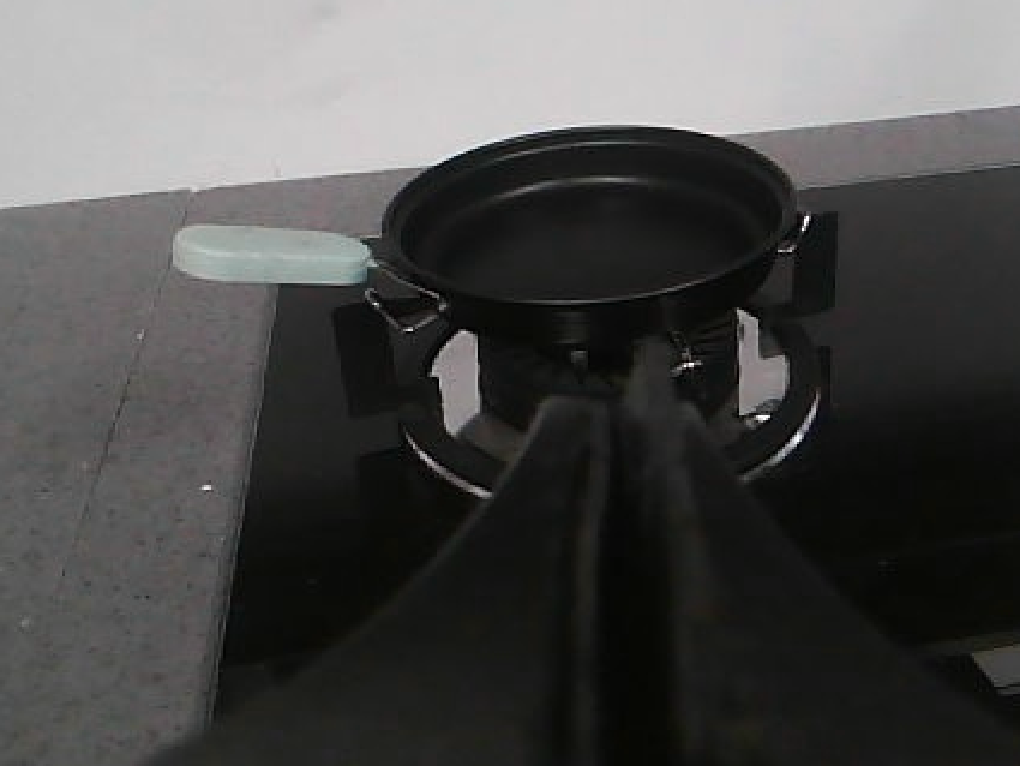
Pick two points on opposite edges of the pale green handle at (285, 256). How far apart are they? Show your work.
Actual span ≈ 6.3 cm
Edges: (173, 250), (369, 261)
Apparent span = √((369 − 173)² + (261 − 250)²) = 196 px
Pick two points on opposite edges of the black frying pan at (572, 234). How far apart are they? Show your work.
Actual span ≈ 21.4 cm
Edges: (178, 236), (788, 236)
Apparent span = 788 − 178 = 610 px
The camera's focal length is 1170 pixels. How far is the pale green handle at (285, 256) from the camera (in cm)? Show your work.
Distance from the camera = focal length × actual span ÷ apparent span = 1170 × 6.3 ÷ 196 = 37.6 cm
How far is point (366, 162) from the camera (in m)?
0.731
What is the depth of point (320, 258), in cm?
39.8
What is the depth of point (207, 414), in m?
0.504
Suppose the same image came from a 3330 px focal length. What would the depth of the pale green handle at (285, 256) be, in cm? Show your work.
Distance from the camera = focal length × actual span ÷ apparent span = 3330 × 6.3 ÷ 196 = 107.0 cm
